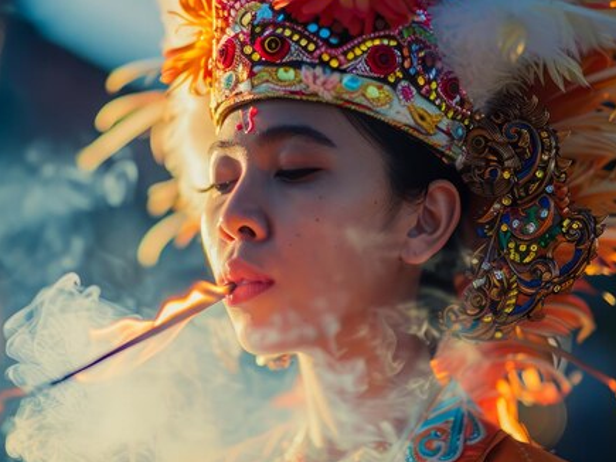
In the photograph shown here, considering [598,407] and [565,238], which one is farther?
[598,407]

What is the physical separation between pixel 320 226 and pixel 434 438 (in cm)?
50

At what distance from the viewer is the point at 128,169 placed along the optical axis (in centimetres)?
457

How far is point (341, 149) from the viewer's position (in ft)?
6.95

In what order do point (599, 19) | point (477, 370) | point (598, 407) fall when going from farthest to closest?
point (598, 407) → point (477, 370) → point (599, 19)

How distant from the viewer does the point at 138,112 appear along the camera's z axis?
281 cm

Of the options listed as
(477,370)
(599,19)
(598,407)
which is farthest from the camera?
(598,407)

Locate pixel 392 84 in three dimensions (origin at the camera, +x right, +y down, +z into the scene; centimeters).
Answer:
(17, -29, 215)

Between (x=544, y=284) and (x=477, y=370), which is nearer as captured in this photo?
(x=544, y=284)

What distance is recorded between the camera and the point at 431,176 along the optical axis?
7.27ft

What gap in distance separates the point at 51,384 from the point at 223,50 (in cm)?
80

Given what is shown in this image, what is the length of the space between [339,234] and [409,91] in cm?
33

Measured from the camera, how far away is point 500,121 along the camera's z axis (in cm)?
223

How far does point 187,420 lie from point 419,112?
0.95 meters

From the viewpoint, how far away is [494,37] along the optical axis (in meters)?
2.13

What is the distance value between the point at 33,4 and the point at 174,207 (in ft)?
10.1

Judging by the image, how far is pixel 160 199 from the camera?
9.26ft

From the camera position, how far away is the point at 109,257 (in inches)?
164

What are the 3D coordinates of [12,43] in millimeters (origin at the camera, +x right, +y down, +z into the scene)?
(-1684, -1068, 6115)

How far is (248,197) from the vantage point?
2079mm

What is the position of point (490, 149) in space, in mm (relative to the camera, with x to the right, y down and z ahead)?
(373, -166, 2219)

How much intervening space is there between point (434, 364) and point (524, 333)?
0.23 metres

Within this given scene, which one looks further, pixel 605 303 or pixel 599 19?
pixel 605 303
